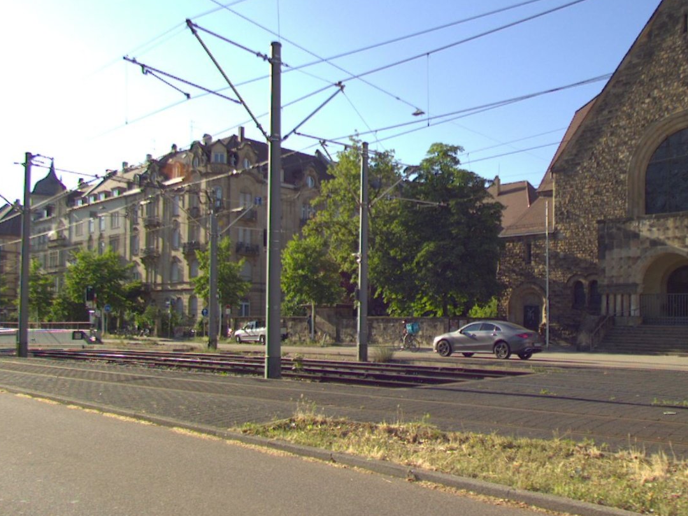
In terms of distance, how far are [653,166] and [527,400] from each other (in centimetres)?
3058

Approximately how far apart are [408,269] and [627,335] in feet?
51.0

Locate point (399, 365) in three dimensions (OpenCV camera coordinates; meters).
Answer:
(1.91, 3.50, 21.09)

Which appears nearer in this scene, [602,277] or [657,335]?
[657,335]

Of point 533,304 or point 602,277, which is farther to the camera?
point 533,304

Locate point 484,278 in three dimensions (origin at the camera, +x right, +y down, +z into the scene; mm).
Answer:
(8990, 1292, 39728)

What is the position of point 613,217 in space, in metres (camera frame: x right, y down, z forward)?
(15.86, -2.34, 36.25)

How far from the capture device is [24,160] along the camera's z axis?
25.5 meters

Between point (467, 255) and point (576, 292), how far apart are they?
751 centimetres

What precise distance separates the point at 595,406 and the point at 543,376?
5.61 m

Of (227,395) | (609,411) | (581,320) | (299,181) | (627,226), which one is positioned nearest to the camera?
(609,411)

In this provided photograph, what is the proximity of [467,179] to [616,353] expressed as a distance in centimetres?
1429

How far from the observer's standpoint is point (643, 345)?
2924 cm

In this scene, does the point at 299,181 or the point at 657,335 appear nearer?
the point at 657,335

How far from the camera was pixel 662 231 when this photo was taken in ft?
101

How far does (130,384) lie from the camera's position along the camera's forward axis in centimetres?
1332

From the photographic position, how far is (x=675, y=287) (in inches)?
1301

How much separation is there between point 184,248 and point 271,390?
58.3m

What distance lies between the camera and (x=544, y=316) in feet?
128

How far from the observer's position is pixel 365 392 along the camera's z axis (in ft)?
37.7

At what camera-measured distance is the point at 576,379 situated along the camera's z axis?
1384 centimetres

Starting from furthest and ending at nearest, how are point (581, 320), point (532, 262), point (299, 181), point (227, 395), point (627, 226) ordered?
point (299, 181) > point (532, 262) > point (581, 320) > point (627, 226) > point (227, 395)

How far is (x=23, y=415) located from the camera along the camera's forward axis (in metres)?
9.58
